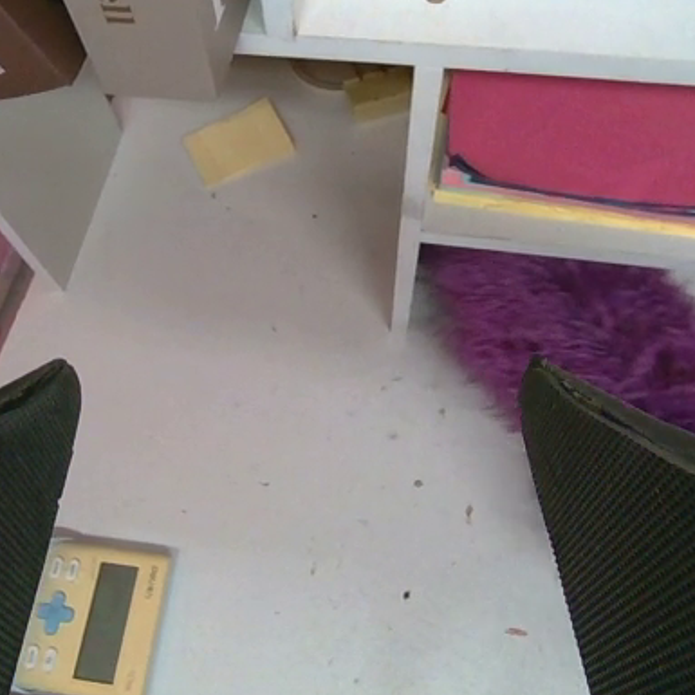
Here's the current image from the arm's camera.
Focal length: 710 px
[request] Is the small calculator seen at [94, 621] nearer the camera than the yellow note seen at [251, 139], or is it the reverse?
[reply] small calculator
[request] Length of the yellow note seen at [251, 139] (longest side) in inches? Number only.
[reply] 2.9
